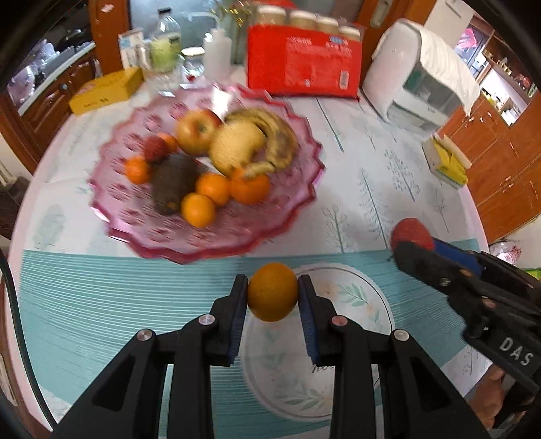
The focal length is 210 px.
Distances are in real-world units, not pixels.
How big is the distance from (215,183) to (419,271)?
8.01 inches

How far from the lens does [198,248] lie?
16.2 cm

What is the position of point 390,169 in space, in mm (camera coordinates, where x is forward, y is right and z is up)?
(348, 239, 117)

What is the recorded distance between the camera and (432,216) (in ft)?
1.065

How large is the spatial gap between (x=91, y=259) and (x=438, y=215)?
60.4 cm

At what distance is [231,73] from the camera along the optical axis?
1.313 ft

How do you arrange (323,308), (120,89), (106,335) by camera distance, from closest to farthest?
(323,308)
(106,335)
(120,89)

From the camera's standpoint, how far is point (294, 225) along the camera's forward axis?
262 mm

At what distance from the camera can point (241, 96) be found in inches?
10.62

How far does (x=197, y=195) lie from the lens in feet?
0.663

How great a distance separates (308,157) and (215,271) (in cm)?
16.7

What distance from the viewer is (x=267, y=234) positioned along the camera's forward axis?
176 millimetres

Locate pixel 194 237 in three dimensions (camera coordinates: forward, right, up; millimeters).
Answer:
(186, -70, -8)

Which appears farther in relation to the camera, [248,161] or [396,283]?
[396,283]

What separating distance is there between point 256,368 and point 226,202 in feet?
0.624

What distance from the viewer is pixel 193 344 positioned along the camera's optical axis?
6.2cm

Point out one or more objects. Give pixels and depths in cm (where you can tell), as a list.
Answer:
- red fruit [410,232]: 10.9 cm
- yellow tissue box [448,162]
- pink scalloped dish [279,230]: 17.7 cm
- white appliance [419,80]
- red package [302,64]: 31.1 cm

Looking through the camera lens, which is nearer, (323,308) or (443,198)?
(323,308)
